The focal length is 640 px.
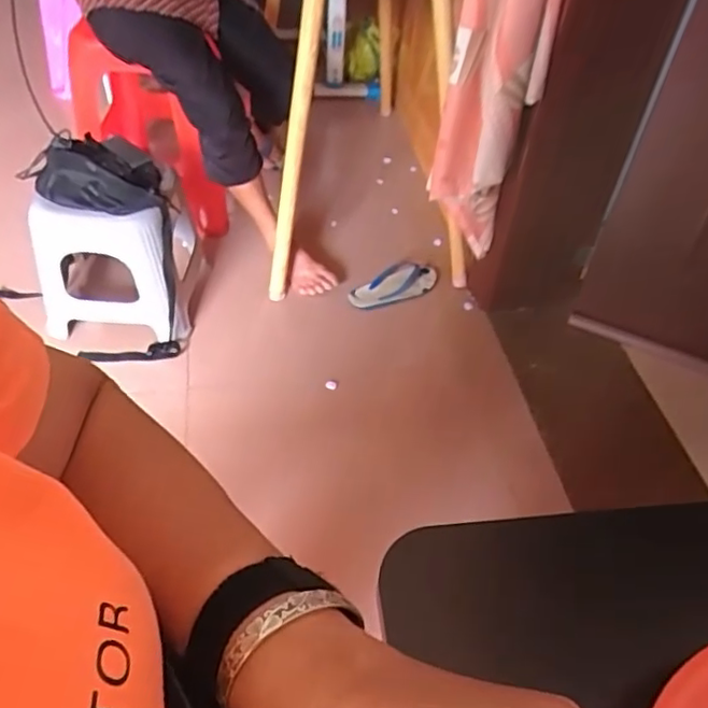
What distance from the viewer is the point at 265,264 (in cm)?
159.1

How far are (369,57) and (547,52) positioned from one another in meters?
1.39

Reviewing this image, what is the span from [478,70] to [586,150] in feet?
0.94

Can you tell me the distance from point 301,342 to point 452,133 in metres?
0.59

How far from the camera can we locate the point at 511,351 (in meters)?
1.47

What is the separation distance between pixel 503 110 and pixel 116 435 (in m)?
0.96

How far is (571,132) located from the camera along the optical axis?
122.9 cm

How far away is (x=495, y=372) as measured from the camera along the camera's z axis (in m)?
1.45

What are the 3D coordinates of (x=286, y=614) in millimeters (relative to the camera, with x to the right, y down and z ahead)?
(-23, 87, 213)

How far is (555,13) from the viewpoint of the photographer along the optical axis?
99.4cm

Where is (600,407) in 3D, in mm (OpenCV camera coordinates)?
(523, 113, 1349)

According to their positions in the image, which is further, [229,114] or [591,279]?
[591,279]

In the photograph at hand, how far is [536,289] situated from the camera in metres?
1.53

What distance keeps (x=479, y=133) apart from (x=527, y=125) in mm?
120

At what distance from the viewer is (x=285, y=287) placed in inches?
62.55

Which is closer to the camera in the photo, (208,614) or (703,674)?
(208,614)

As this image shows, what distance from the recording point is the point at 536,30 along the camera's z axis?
103.1 centimetres

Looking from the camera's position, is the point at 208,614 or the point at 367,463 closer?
the point at 208,614

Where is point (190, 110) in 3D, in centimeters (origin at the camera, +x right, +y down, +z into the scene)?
(-33.0, -49.3, 129.0)

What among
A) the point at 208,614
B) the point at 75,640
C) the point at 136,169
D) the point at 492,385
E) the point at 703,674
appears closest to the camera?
the point at 75,640

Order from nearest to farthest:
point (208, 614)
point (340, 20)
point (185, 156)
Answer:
point (208, 614) < point (185, 156) < point (340, 20)

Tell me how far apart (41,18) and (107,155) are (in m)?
1.12

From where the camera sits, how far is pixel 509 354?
146.7 centimetres
